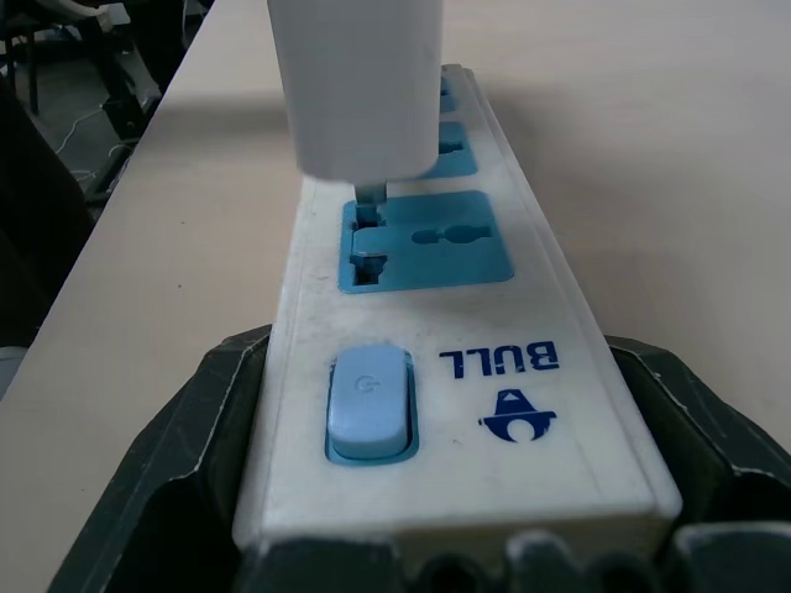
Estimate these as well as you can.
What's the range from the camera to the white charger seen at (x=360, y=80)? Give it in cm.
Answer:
6.5
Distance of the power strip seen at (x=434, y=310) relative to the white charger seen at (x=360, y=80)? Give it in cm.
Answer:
3.6
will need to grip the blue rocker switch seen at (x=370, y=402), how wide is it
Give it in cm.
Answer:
1.1
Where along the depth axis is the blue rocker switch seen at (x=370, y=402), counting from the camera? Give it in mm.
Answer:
66
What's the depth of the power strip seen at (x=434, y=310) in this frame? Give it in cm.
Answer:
8.0
